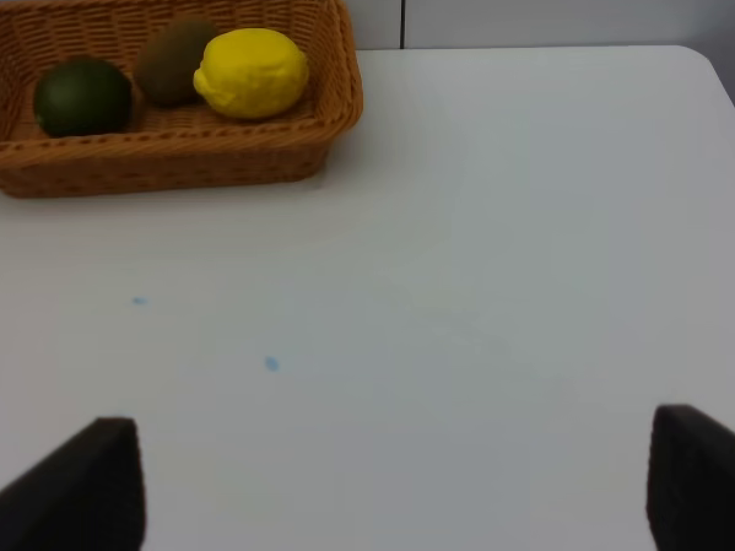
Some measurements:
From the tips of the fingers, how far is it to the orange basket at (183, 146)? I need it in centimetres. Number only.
39.4
